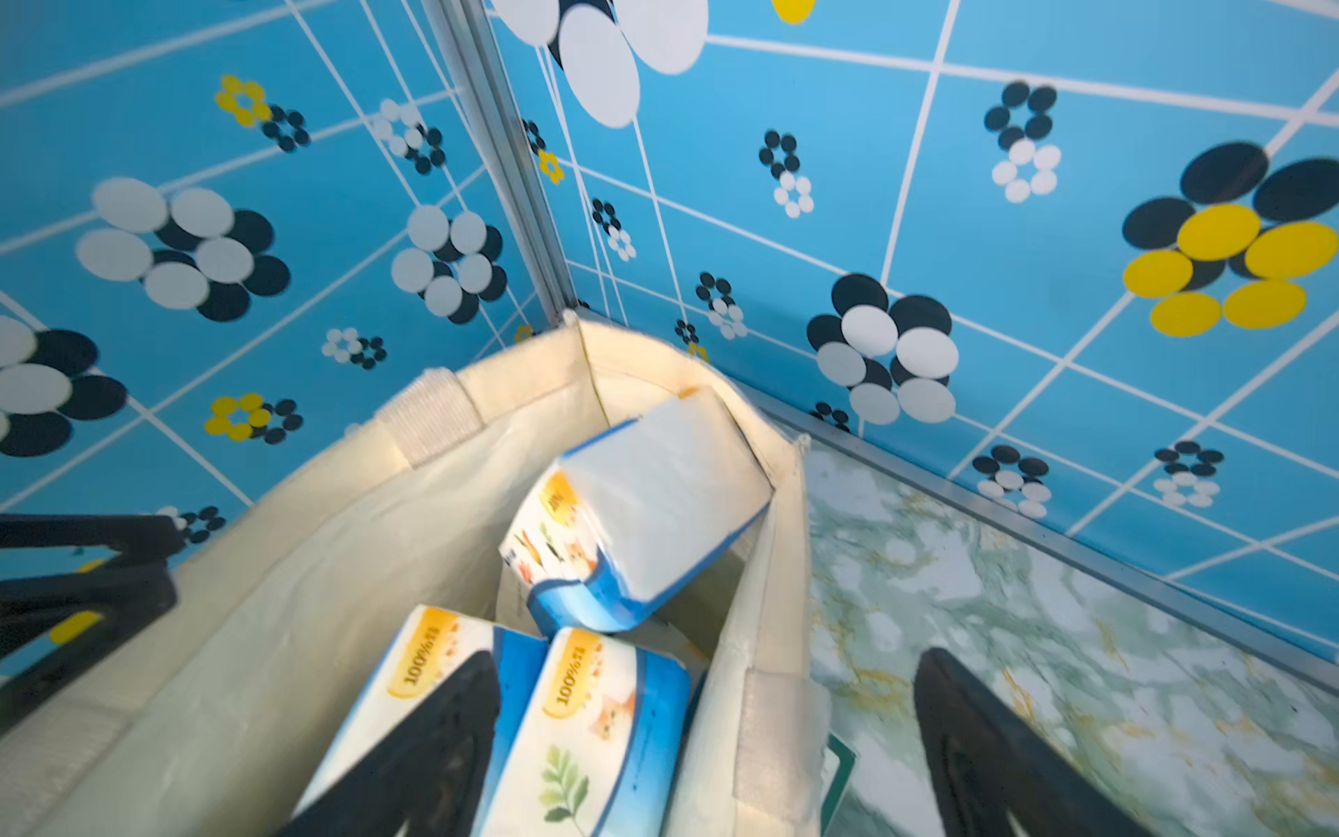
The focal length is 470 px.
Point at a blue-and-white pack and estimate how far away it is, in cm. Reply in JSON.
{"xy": [639, 507], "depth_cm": 19.8}
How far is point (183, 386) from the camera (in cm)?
40.7
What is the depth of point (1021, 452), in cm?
45.6
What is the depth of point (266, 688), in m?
0.214
